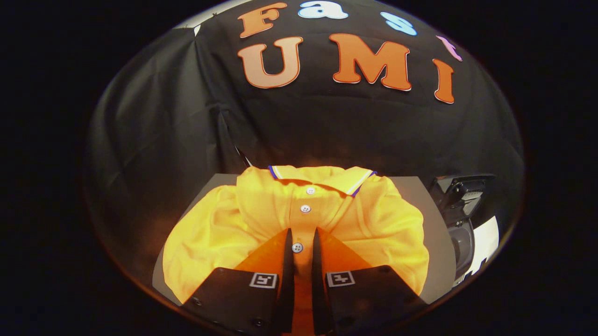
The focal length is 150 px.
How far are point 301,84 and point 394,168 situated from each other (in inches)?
29.39

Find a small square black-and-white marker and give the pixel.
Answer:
(264,279)

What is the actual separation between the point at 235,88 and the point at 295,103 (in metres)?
0.342

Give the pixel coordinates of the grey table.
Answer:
(434, 242)

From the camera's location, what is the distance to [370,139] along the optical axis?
0.711m

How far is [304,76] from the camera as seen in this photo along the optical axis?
537 millimetres

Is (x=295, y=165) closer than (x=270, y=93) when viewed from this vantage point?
No

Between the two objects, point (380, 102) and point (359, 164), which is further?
point (359, 164)

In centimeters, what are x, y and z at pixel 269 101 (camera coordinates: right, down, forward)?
(-16.7, -39.5, 65.4)

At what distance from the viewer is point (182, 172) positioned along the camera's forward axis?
0.548 m

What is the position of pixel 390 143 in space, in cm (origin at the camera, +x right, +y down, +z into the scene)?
(46.7, -17.4, 69.7)

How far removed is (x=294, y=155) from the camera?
34.40 inches

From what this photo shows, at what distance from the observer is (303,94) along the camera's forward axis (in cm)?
60.6

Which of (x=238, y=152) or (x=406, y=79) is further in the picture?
(x=238, y=152)

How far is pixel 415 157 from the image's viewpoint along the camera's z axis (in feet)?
2.344

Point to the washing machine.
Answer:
[460, 210]

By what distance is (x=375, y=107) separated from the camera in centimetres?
58.5

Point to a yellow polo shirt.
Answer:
[299, 219]

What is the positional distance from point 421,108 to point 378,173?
0.534 m

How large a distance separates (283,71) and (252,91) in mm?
194

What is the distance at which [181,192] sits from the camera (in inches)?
21.75
